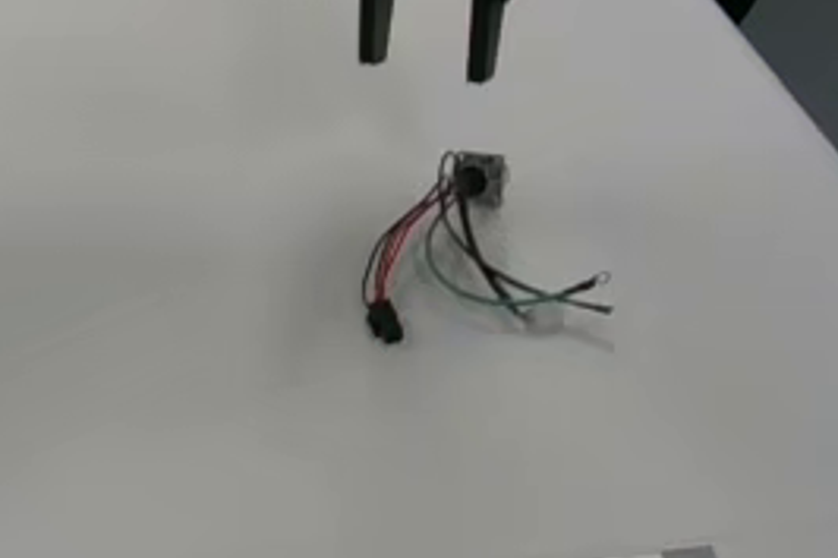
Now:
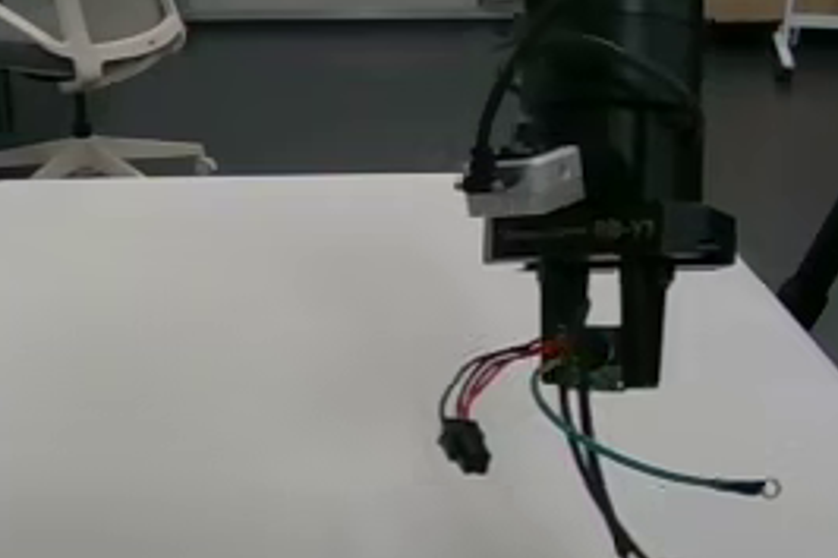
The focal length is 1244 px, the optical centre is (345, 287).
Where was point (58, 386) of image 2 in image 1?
[20, 125]
